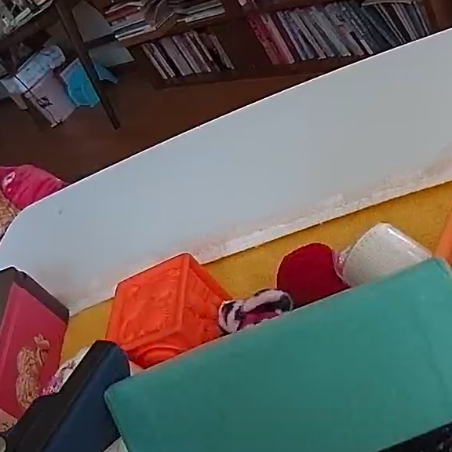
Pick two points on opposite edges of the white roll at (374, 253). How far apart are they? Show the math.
Physical size: about 3.5 cm
Edges: (340, 268), (411, 238)
Size in the image = sqrt((411 - 340)^2 + (268 - 238)^2) = 77 px
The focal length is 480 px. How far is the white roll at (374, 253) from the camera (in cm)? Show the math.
Depth = focal length * physical size / size in the image = 480 * 3.5 / 77 = 21.8 cm
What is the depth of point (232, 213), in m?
0.36
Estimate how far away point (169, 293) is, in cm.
24.1
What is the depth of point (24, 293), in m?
0.32
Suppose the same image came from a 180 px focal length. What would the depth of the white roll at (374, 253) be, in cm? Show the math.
Depth = focal length * physical size / size in the image = 180 * 3.5 / 77 = 8.2 cm
